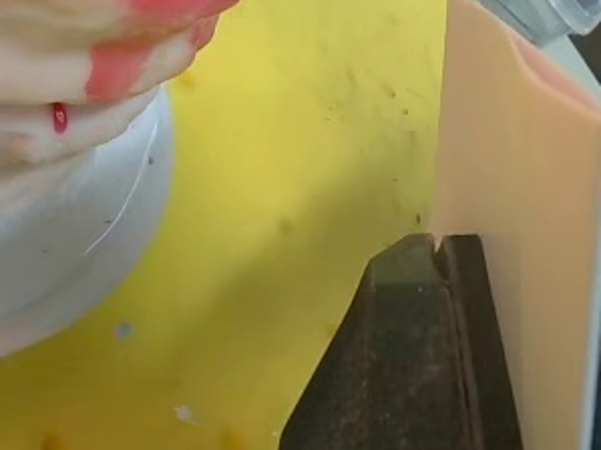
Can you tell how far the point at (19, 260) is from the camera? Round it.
Roughly 13 centimetres from the viewpoint.

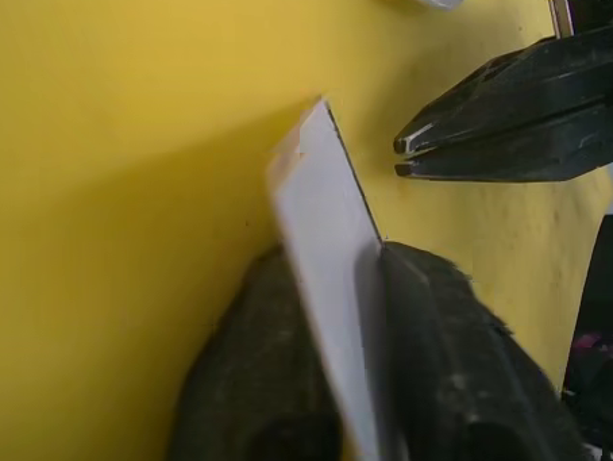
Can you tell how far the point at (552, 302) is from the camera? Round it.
Roughly 22 centimetres from the viewpoint.

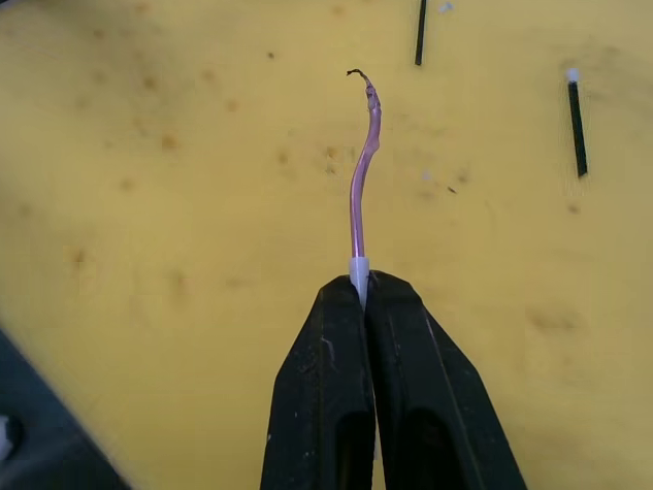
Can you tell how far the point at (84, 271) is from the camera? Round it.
Roughly 14 centimetres from the viewpoint.

